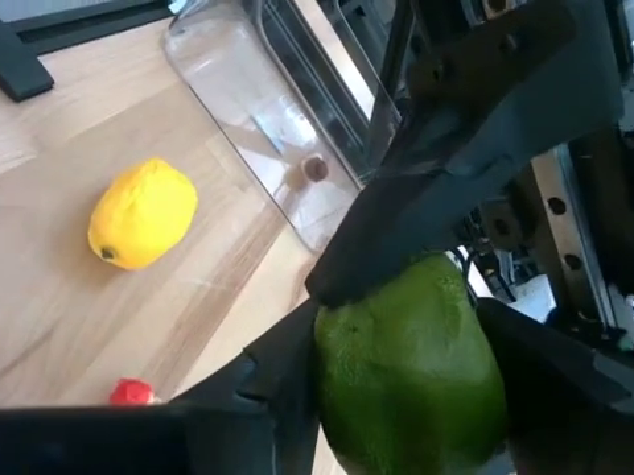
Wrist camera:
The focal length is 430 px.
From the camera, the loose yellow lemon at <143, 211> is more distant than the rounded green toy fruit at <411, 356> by 15.6 centimeters.
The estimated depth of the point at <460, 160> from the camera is 9.4 centimeters.
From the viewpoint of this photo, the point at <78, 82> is 27.4 centimeters away.
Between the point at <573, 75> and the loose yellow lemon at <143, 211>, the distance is 20.5 centimeters.
